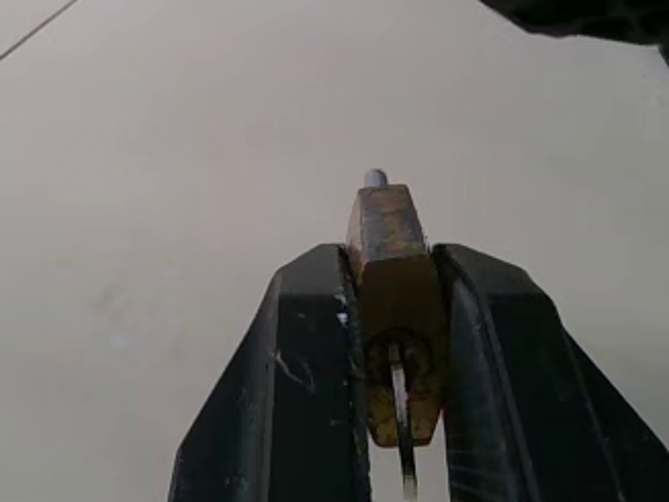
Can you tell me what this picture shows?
Two dark gripper jaws hold a worn yellowish-brown piece with a small grey tip above a plain pale surface.
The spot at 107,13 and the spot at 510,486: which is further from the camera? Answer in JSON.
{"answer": "spot at 107,13"}
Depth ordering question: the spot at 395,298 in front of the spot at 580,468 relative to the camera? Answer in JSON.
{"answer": false}
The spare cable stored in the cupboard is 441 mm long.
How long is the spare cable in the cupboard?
The spare cable is 441 mm long.
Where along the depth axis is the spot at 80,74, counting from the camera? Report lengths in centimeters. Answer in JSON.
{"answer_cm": 32.7}
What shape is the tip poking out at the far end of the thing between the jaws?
A small rounded cylinder
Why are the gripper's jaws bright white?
They aren't white; they're dark, nearly black.
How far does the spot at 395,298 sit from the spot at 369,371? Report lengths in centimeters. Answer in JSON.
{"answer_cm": 0.9}
